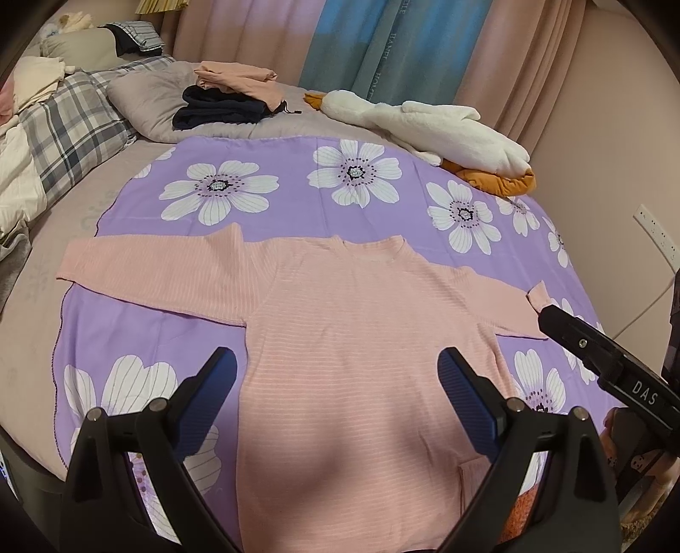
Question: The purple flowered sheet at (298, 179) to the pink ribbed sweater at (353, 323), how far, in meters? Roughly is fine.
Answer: 0.38 m

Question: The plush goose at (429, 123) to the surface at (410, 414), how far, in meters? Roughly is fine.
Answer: 0.74 m

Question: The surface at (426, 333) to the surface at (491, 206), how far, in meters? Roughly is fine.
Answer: 0.54 m

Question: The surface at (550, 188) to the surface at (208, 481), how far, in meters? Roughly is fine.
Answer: 1.87 m

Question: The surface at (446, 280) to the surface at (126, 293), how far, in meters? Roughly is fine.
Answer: 0.48 m

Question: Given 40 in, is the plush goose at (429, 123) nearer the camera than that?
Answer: Yes

